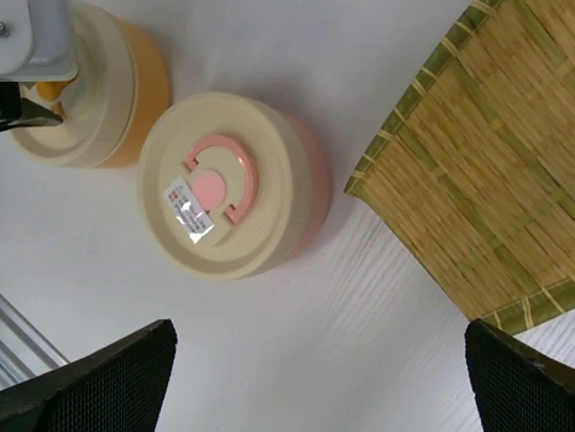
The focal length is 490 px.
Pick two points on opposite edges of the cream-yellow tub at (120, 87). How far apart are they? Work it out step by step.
Actual span ≈ 11.4 cm
Opposite edges: (59, 165), (135, 26)
Apparent span = sqrt((135 - 59)^2 + (165 - 26)^2) = 158 px
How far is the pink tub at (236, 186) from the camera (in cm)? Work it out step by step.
Actual span ≈ 11.4 cm
Opposite edges: (191, 95), (268, 267)
Apparent span = sqrt((268 - 191)^2 + (267 - 95)^2) = 188 px
Depth = focal length * actual span / apparent span = 490 * 11.4 / 188 = 29.7 cm
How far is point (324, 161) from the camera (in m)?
0.32
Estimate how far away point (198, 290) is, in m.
0.39
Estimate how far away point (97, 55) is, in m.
0.32
